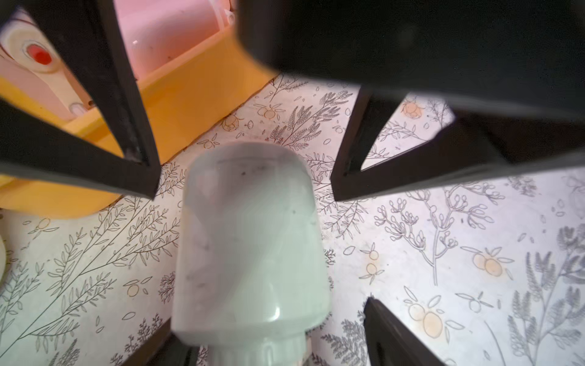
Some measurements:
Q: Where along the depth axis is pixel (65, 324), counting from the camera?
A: around 13 centimeters
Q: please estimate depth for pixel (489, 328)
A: around 12 centimeters
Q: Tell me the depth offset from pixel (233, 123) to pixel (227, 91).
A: around -3 centimeters
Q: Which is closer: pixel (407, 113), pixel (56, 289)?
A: pixel (56, 289)
